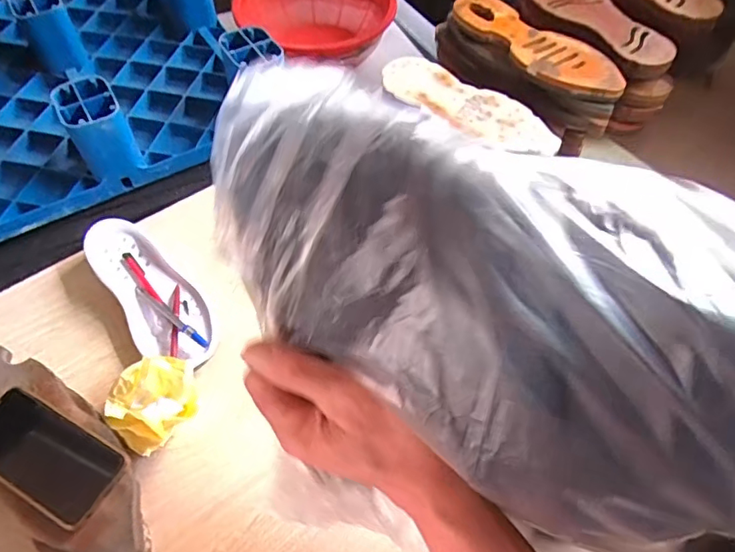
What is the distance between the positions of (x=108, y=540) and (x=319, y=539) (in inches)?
7.78

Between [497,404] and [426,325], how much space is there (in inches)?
1.87

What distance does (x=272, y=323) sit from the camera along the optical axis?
0.948ft

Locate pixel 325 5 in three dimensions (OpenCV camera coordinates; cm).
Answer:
(-12.0, -76.7, 149.6)

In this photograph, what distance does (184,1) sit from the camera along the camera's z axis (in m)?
1.02

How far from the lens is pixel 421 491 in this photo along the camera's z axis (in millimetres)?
272

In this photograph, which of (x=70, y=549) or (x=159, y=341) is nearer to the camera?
(x=70, y=549)

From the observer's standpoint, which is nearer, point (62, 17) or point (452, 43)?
point (452, 43)

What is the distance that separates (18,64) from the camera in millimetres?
1012

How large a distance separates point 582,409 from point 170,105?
36.55 inches

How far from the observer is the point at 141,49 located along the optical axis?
1063 millimetres

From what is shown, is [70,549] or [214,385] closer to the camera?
[70,549]

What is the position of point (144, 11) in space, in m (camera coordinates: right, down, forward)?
(-0.479, -0.567, 1.130)

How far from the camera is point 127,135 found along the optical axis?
2.640 feet

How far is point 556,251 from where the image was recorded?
0.21 meters

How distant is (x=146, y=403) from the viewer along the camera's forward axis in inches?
22.70

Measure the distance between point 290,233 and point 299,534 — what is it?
1.294ft

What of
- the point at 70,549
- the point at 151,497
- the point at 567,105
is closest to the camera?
the point at 70,549

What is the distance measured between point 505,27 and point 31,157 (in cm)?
78.5

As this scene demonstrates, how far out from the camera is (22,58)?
3.347ft

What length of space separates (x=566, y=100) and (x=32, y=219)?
805 millimetres

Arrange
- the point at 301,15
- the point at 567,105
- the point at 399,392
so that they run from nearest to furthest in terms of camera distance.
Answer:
1. the point at 399,392
2. the point at 567,105
3. the point at 301,15

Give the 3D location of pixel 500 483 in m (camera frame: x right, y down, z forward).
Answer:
(0.063, 0.098, 0.251)
